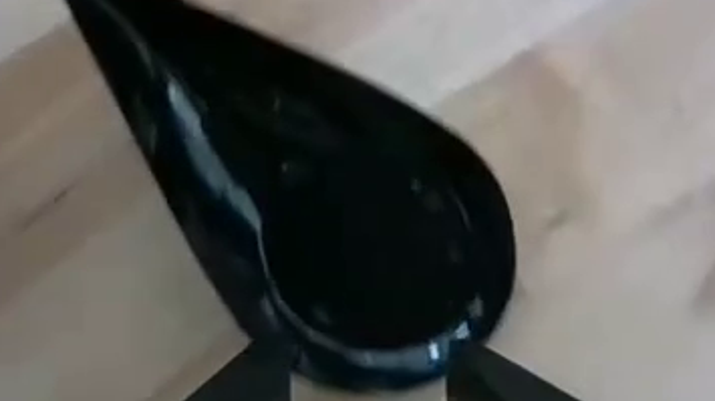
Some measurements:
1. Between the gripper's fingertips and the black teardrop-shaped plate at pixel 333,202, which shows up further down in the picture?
the gripper's fingertips
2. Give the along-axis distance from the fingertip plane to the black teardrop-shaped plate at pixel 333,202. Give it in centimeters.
approx. 1.0cm
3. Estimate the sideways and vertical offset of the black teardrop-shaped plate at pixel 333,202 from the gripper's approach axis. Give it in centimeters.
0.8cm left, then 2.5cm up
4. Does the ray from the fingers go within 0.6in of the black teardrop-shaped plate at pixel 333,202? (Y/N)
N
